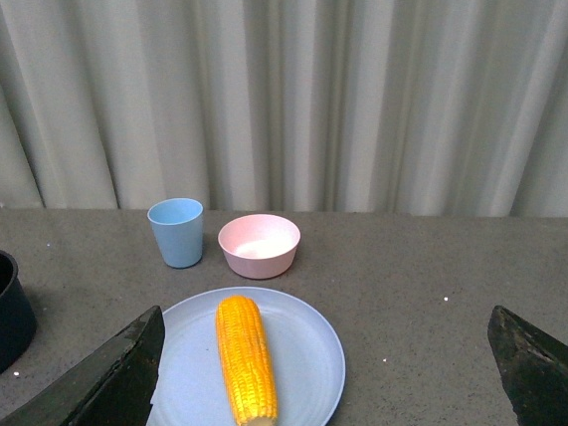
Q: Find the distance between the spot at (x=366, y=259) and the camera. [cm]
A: That's 60.0 cm.
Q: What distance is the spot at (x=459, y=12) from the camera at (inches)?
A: Estimated at 22.8 in.
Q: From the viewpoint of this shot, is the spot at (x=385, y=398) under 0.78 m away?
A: Yes
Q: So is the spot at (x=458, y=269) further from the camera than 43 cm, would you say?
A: Yes
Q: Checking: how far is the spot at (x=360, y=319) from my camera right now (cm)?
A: About 48.3 cm from the camera.
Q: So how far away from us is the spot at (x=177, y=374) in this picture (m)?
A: The camera is 0.404 m from the spot at (x=177, y=374).
